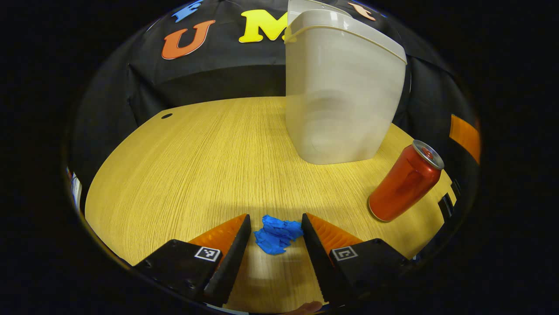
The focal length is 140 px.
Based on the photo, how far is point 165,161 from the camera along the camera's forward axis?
226mm

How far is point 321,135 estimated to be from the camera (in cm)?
20.6

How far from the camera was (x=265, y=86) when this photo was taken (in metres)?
0.532

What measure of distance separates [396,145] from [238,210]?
457 millimetres

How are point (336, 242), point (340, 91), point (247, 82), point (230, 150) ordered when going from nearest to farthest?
point (336, 242)
point (340, 91)
point (230, 150)
point (247, 82)

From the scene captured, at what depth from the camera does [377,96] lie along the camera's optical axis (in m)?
0.154

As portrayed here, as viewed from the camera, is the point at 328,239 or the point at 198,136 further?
the point at 198,136

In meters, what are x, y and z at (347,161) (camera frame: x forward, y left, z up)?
(0.248, -0.135, -0.001)

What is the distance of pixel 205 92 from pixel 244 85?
0.186 m

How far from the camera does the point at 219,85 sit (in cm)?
49.5

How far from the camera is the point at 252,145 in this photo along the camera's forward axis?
0.904 ft

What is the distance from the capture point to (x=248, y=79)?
0.500m

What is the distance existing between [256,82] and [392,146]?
1.920 ft

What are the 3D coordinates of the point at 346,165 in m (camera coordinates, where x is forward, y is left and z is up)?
(0.242, -0.130, -0.009)

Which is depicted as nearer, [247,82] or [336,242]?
[336,242]

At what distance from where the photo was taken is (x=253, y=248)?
13.4cm

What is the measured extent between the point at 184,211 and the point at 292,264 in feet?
0.547

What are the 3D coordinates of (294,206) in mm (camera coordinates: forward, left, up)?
(182, -23, -70)

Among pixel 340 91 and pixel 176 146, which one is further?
pixel 176 146

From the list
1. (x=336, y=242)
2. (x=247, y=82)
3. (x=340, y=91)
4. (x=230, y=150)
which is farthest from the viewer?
(x=247, y=82)

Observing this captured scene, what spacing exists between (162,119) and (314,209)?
65.1 centimetres

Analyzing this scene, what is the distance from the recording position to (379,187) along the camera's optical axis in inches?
6.36

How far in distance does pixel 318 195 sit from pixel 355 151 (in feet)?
0.400
